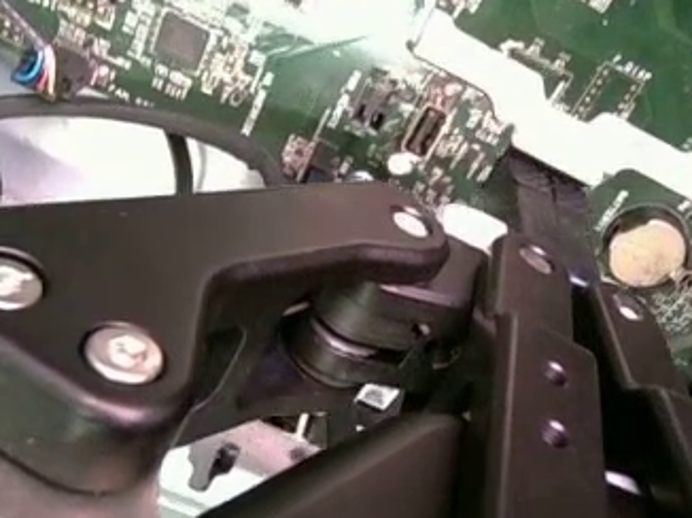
The spot at 690,109: more than 35 cm from the lens or not?
No
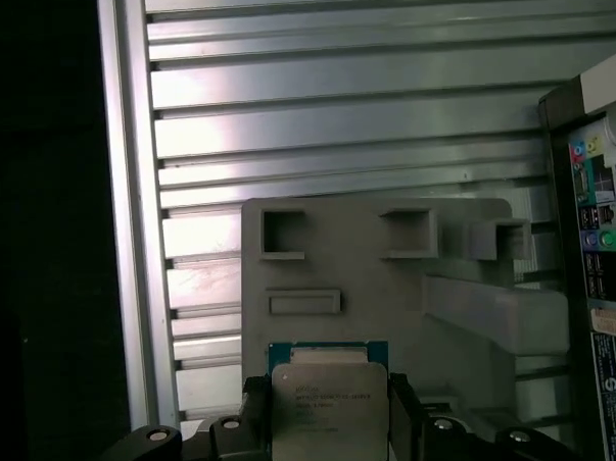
The cpu seen at 328,414: more than 6 cm from the lens or not?
Yes
